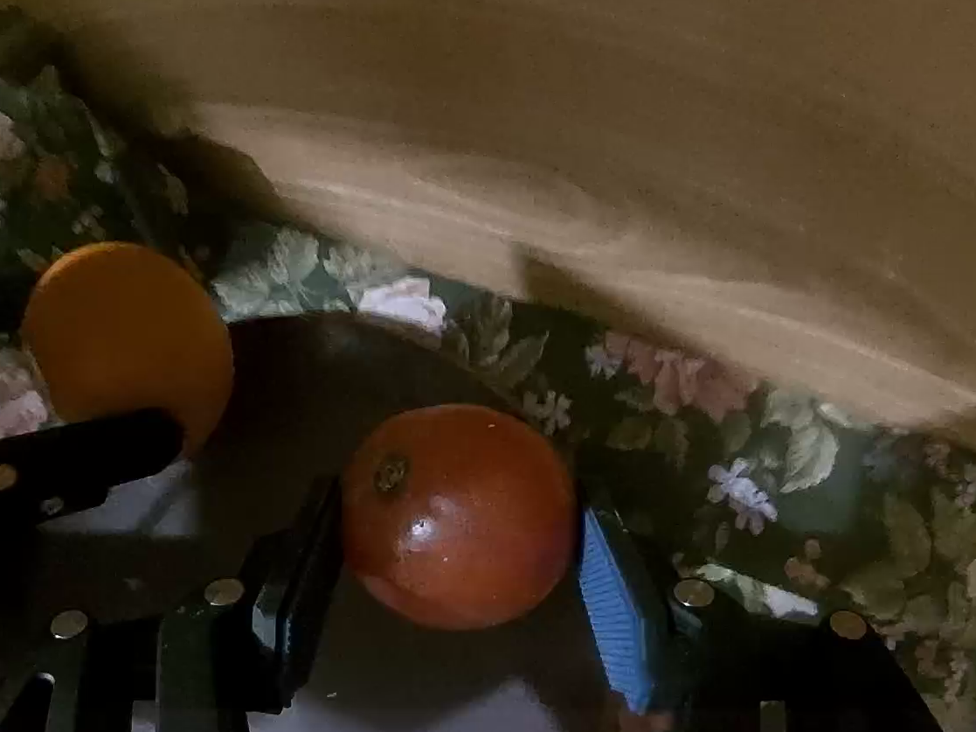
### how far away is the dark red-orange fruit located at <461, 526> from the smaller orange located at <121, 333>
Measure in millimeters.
91 millimeters

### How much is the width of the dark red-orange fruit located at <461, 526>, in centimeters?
4.5 centimeters

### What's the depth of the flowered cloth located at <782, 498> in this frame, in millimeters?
154 millimeters

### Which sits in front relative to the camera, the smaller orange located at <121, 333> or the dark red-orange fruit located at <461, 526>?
The dark red-orange fruit

